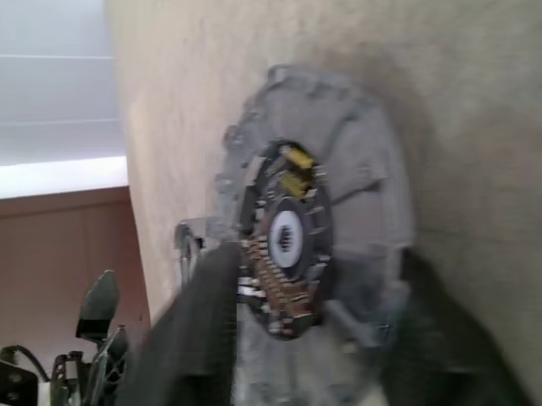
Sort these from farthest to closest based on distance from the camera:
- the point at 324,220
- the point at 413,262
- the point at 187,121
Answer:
1. the point at 187,121
2. the point at 324,220
3. the point at 413,262

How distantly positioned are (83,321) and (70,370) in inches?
2.02

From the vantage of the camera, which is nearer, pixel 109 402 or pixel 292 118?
pixel 292 118

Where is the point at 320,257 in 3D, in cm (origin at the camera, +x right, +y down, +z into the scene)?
(1.2, 1.3, 9.4)

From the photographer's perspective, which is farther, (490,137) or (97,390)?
(97,390)

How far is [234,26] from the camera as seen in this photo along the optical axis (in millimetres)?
181

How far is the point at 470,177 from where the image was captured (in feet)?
0.26

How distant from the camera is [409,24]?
3.48 inches

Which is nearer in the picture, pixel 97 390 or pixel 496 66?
pixel 496 66

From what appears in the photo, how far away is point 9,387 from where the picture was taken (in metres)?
0.28

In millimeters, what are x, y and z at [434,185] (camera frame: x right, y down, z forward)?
(37, -4, 89)

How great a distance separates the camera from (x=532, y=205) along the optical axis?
0.07m

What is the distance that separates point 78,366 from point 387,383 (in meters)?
0.32

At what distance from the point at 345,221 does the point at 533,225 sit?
3.4cm

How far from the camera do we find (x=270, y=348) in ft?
0.38

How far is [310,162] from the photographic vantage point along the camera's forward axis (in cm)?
9.5

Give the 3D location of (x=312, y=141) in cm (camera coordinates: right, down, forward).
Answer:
(1.0, -1.5, 9.4)

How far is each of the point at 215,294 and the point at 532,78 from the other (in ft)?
0.23

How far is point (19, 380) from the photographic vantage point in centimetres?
28.6

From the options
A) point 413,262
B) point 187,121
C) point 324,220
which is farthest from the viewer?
point 187,121

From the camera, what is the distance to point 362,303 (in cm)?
7.7

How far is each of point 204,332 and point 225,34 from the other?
0.17 m
